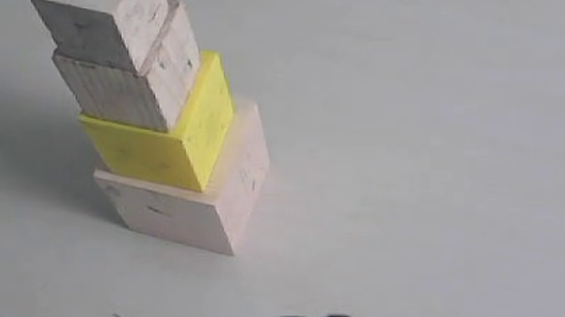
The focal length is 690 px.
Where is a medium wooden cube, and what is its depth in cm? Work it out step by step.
Position in the image: (109, 92)
Endpoints: (80, 105), (197, 52)
Size in pixels = √((197 − 80)² + (105 − 52)²) = 128 px
Physical size ≈ 6.6 cm
Depth = focal length × physical size ÷ size in pixels = 690 × 6.6 ÷ 128 = 35.6 cm
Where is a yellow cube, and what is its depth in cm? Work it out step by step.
Position in the image: (178, 158)
Endpoints: (110, 169), (233, 106)
Size in pixels = √((233 − 110)² + (169 − 106)²) = 138 px
Physical size ≈ 8.2 cm
Depth = focal length × physical size ÷ size in pixels = 690 × 8.2 ÷ 138 = 41.0 cm
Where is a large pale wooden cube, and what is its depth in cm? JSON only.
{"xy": [101, 2], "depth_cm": 28.8}
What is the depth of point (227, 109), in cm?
41.7
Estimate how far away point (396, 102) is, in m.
0.527
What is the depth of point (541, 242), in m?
0.461
